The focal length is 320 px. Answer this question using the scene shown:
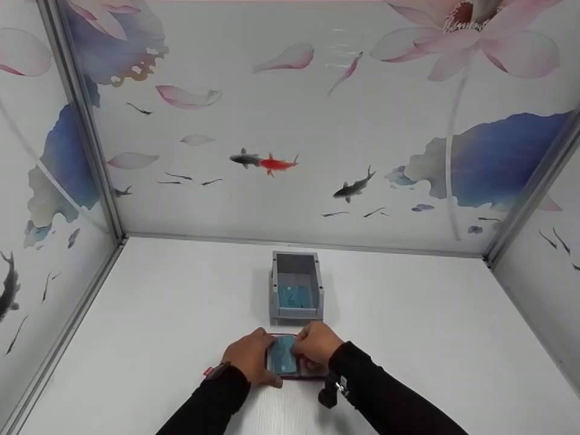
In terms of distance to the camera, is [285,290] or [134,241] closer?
[285,290]

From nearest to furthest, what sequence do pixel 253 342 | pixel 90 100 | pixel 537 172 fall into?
1. pixel 253 342
2. pixel 90 100
3. pixel 537 172

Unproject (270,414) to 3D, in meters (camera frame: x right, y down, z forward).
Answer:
(-0.040, 0.382, 0.623)

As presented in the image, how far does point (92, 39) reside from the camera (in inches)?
26.99

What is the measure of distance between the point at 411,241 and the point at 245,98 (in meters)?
0.690

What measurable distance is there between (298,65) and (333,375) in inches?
25.53

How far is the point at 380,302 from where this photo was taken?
33.31 inches

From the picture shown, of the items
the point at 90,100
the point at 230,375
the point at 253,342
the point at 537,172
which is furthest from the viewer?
the point at 537,172

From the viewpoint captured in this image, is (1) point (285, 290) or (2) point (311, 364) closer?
(2) point (311, 364)

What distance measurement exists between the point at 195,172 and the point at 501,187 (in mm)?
865

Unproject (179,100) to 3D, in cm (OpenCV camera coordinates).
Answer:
(-27.8, -29.7, 78.9)

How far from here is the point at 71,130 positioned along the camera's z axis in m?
0.738

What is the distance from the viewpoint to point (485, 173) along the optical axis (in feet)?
3.078

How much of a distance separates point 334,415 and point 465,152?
0.720m

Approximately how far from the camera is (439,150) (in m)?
0.889

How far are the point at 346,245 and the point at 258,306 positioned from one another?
1.286 ft

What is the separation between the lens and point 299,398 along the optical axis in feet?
2.162

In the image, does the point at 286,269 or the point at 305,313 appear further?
the point at 286,269

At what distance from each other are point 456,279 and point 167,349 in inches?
31.00

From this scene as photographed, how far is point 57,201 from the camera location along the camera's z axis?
0.714m

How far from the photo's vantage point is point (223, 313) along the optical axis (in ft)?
2.610

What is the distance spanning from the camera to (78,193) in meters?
0.803

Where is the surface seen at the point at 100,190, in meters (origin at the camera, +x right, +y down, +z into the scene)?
(-0.551, -0.080, 0.888)
